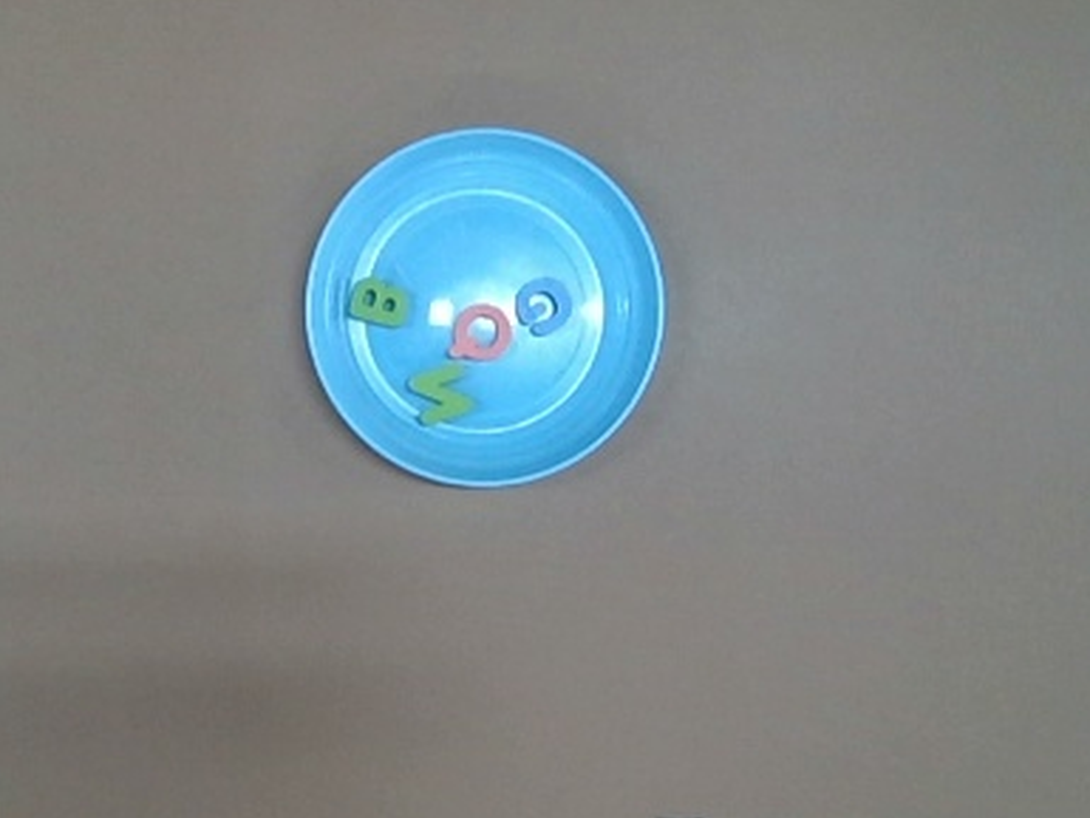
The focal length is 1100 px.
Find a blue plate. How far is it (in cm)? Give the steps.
Location: (488, 298)
Endpoints: (307, 308), (663, 308)
Size in the image = 663 - 307 = 356 px
Real size ≈ 19.8 cm
Distance = focal length * real size / size in the image = 1100 * 19.8 / 356 = 61.2 cm
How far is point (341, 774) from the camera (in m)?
0.643
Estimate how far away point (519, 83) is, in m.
0.627
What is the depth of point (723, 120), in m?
0.626
